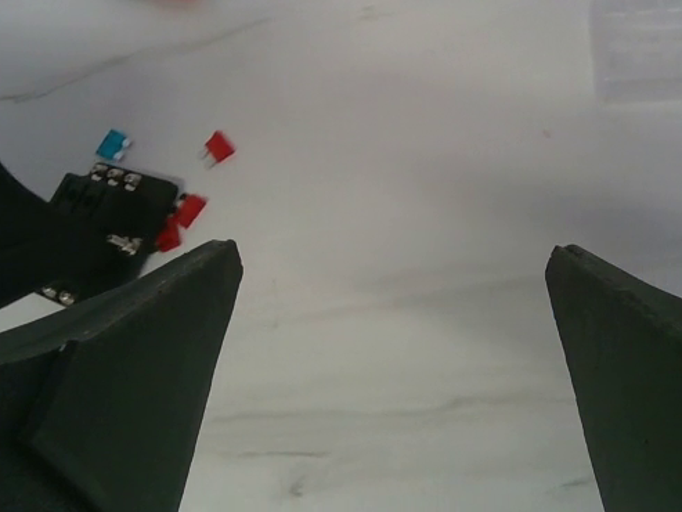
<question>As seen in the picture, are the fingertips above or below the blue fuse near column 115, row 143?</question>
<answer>The fingertips appear below the blue fuse near column 115, row 143 in the picture.</answer>
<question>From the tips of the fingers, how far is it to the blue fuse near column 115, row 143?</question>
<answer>27.0 cm in a straight line.</answer>
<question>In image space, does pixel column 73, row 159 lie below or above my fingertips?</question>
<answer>In the image, pixel column 73, row 159 is above the fingertips.</answer>
